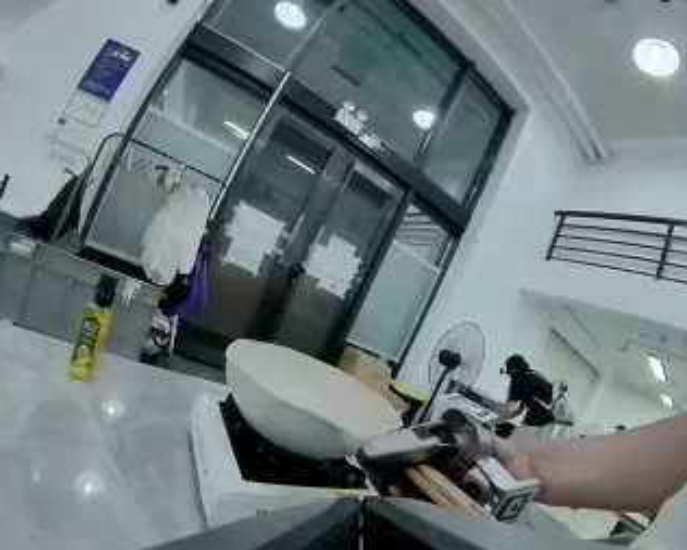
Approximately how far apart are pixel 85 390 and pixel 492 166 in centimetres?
452.0

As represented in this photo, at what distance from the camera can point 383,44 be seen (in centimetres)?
336.3

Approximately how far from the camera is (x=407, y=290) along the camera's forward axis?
379.3cm

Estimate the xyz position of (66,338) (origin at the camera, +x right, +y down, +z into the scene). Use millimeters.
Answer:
(-1797, 327, 1756)

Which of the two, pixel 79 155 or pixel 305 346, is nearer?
pixel 79 155

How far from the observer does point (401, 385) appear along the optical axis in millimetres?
3292

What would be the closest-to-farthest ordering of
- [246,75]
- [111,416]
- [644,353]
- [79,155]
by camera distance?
[111,416] < [79,155] < [246,75] < [644,353]

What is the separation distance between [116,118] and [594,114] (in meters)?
5.132

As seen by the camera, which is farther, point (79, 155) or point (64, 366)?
point (79, 155)

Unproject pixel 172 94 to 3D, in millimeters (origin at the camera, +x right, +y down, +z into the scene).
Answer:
(-1436, -1584, 2579)

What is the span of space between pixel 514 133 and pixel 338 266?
9.507 feet

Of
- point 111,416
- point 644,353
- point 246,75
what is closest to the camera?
point 111,416

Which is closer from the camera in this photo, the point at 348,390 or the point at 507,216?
the point at 348,390

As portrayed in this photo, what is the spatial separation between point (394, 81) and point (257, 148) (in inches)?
68.79

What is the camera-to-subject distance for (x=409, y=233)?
3758 millimetres

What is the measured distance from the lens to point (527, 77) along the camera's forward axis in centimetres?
357.6

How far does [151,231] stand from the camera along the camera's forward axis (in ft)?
7.956

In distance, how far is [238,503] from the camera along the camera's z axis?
313 millimetres

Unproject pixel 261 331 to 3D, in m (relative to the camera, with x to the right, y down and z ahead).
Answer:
(-0.781, 0.524, 3.055)

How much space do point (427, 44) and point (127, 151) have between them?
11.055 ft

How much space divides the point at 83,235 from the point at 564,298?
16.595 feet

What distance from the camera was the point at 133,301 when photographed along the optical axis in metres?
1.943

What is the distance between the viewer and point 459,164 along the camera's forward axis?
12.928ft
